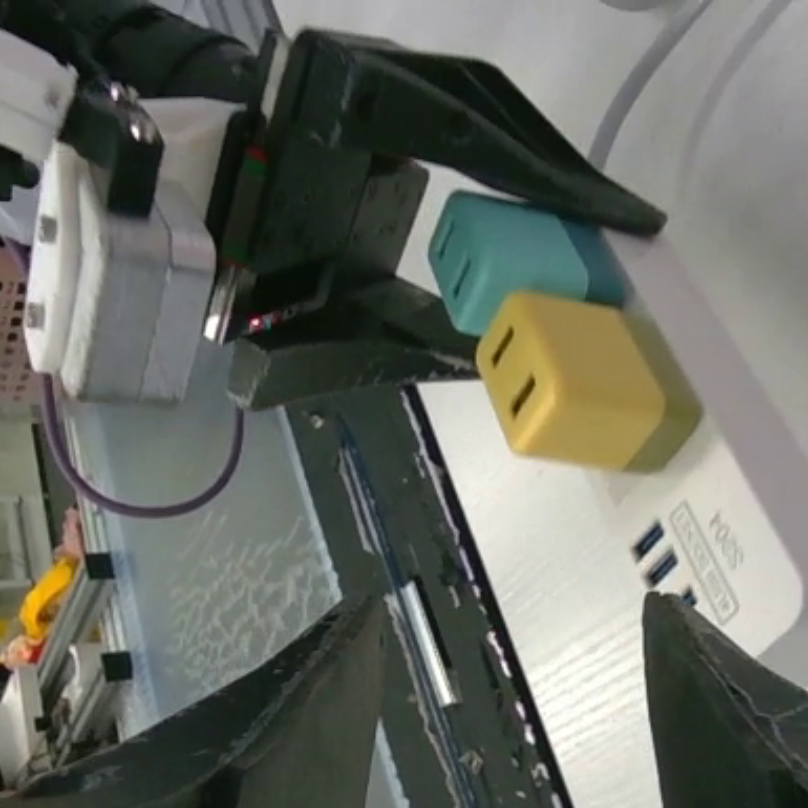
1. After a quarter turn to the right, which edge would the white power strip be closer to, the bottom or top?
bottom
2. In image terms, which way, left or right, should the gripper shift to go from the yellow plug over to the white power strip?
right
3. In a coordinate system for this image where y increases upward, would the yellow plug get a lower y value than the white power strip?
no
